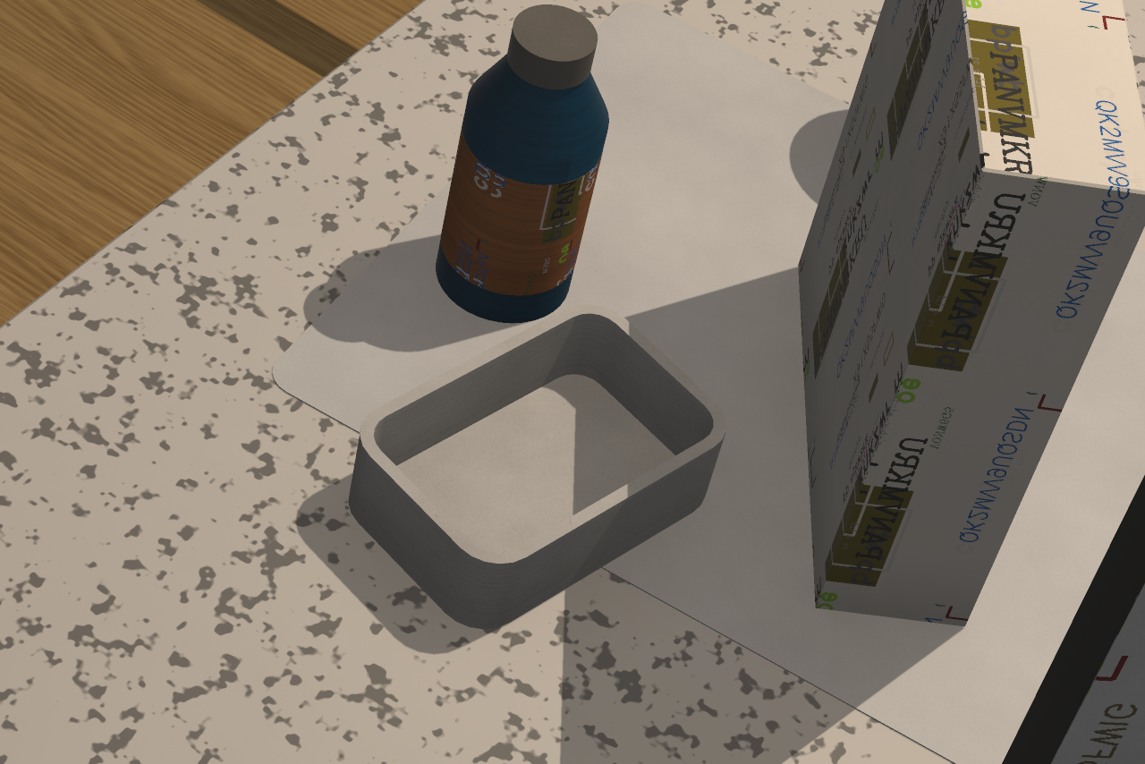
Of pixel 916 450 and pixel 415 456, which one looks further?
pixel 415 456

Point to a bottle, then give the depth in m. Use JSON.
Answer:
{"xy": [525, 171], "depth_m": 0.977}

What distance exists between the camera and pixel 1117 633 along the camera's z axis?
0.72 metres

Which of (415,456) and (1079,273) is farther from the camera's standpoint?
(415,456)

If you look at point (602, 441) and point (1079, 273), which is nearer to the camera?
point (1079, 273)

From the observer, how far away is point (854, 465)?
0.93 m

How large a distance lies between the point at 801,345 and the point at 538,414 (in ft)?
0.38

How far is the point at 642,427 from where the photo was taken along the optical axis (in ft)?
3.30

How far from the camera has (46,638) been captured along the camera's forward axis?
902 mm

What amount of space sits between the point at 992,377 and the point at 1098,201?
8.0 cm

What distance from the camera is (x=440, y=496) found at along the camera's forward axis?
967mm

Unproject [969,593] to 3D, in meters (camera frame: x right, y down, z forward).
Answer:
(0.137, 0.073, 0.957)

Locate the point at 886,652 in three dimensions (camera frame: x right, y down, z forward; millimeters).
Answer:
(109, 93, 958)

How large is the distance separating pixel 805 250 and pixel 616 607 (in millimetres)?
190

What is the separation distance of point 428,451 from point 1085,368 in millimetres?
266

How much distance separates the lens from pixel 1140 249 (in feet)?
3.69

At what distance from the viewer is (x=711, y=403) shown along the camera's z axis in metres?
0.97

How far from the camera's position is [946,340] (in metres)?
0.86
